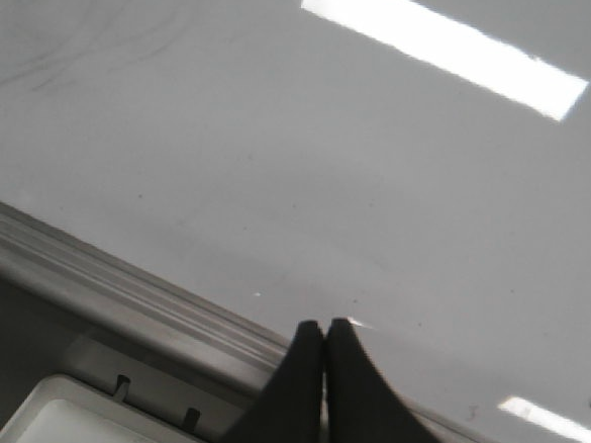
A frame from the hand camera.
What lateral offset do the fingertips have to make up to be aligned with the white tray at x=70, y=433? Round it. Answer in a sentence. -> The side offset from the fingertips to the white tray at x=70, y=433 works out to 0.14 m to the left.
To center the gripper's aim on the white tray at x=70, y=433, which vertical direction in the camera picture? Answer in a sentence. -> Pointing the TCP at the white tray at x=70, y=433 means moving it in the image down.
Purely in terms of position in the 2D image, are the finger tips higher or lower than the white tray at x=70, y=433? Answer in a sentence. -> The finger tips are higher in the 2D image.
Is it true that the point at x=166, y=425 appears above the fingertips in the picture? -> No.
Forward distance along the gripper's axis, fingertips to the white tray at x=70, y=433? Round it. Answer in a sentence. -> The fingertips would draw even with the white tray at x=70, y=433 after a forward move of 0.12 m.
